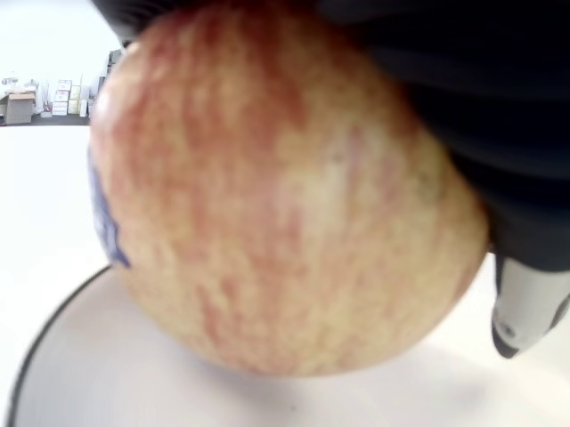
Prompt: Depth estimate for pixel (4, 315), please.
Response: 101 millimetres.

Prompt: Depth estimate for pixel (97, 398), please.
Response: 84 millimetres.

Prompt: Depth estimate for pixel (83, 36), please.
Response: 3636 millimetres.

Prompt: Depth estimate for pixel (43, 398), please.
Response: 74 millimetres.

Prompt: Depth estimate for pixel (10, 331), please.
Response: 95 millimetres.

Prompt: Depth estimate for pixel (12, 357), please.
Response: 85 millimetres.

